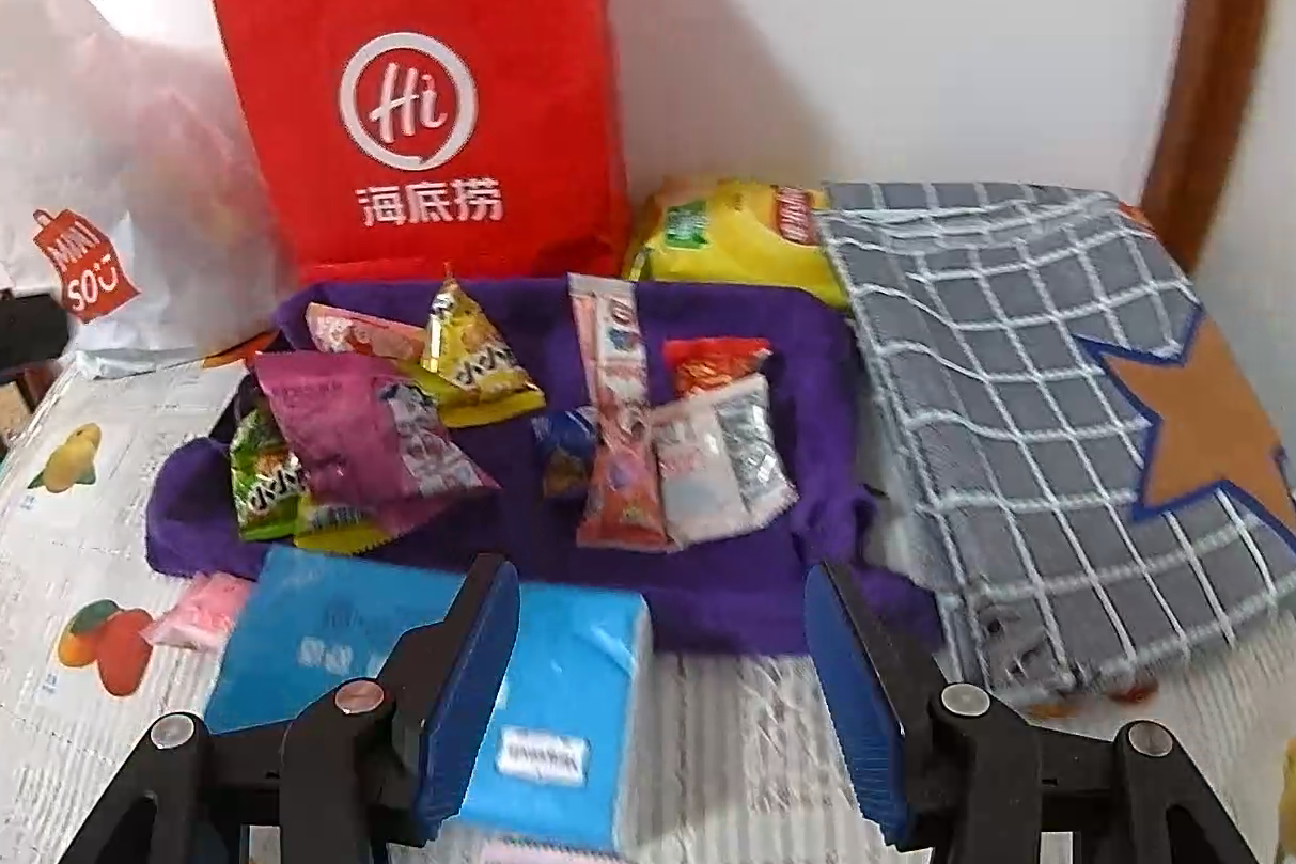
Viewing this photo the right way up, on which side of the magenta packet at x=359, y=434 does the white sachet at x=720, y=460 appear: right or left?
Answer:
Right.
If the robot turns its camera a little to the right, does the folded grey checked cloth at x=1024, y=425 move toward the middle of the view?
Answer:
Yes.
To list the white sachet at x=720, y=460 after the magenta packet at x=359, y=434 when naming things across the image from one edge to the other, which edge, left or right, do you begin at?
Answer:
Left.
